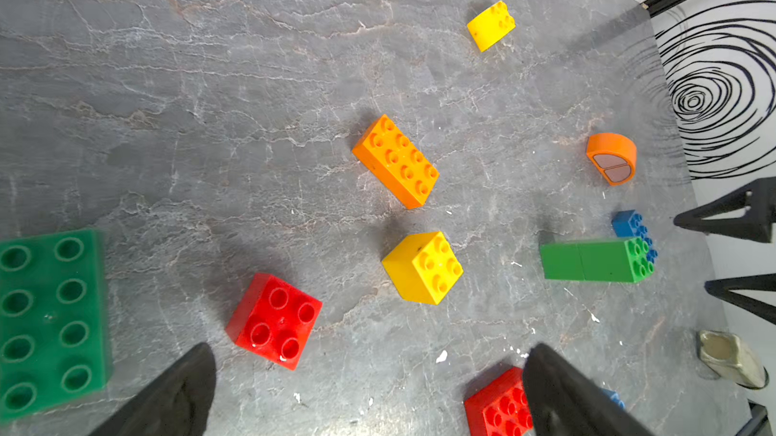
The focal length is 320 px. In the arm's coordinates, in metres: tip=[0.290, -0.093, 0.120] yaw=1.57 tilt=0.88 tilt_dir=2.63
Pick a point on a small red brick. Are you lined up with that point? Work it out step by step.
Small red brick: at (274, 319)
Spot straight below the gripper: (296, 321)
Error right in the image ≈ -0.010 m
Error up in the image ≈ 0.002 m
Image right, in the arm's axes = (cos(yaw), sin(yaw)) = (cos(1.57), sin(1.57)) = (0.001, 1.000)
Image up, in the arm's axes = (-sin(yaw), cos(yaw)) = (-1.000, 0.001)
Move = error right × image right + error up × image up = -0.010 × (0.001, 1.000) + 0.002 × (-1.000, 0.001) = (-0.002, -0.010) m
Goal = tip + move = (0.290, -0.093) + (-0.002, -0.010) = (0.288, -0.103) m
Distance to move = √((-0.002)² + (-0.010)²) = 0.010 m
Lined up (within 0.02 m)? 0.010 < 0.02, so yes
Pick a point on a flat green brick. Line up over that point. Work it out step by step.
Flat green brick: at (50, 325)
Spot straight below the gripper: (296, 321)
Error right in the image ≈ -0.094 m
Error up in the image ≈ 0.004 m
Image right, in the arm's axes = (cos(yaw), sin(yaw)) = (cos(1.57), sin(1.57)) = (0.001, 1.000)
Image up, in the arm's axes = (-sin(yaw), cos(yaw)) = (-1.000, 0.001)
Move = error right × image right + error up × image up = -0.094 × (0.001, 1.000) + 0.004 × (-1.000, 0.001) = (-0.004, -0.094) m
Goal = tip + move = (0.290, -0.093) + (-0.004, -0.094) = (0.286, -0.187) m
Distance to move = √((-0.004)² + (-0.094)²) = 0.094 m
Lined up already (within 0.02 m)? 0.094 ≥ 0.02, so no
